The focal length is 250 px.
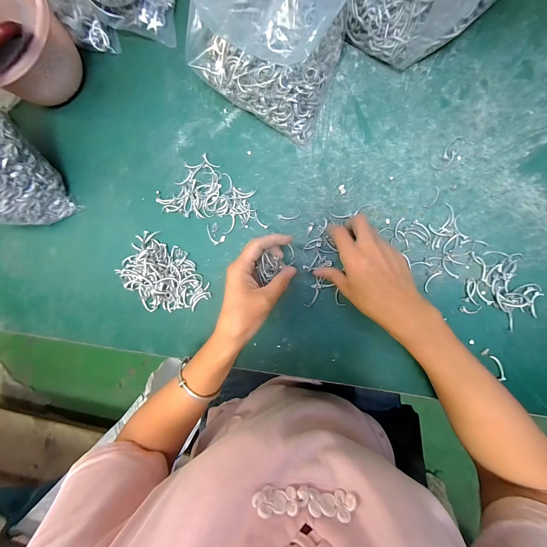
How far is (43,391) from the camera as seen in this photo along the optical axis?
4.135ft

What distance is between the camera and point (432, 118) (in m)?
0.320

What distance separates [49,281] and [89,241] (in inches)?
3.73

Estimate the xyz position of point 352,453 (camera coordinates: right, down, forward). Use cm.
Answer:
(6.5, 15.0, 20.6)

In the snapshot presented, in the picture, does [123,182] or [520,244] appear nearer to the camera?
[520,244]

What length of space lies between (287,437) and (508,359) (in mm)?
281

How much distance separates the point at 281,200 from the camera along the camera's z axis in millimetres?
345

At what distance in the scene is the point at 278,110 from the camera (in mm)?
313

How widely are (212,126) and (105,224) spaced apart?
22.0cm

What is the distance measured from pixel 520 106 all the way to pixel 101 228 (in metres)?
0.591

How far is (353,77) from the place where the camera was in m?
0.337

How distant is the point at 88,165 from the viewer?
0.381m

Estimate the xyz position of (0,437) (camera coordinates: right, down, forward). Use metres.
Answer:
(-1.113, 0.671, 1.014)

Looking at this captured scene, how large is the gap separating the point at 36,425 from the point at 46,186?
1.175 metres

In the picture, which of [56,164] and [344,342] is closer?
[344,342]

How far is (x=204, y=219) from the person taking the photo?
0.359 metres

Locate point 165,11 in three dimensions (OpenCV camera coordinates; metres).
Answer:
(-0.160, -0.388, 0.368)

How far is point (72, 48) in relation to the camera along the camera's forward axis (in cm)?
36.8

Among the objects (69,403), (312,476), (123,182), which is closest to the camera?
(312,476)

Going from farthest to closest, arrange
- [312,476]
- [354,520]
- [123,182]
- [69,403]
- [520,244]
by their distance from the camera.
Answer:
[69,403]
[123,182]
[520,244]
[312,476]
[354,520]

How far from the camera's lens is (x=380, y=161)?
0.328m

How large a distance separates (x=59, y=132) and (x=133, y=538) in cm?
52.2

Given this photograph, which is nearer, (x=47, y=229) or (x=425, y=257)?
(x=425, y=257)
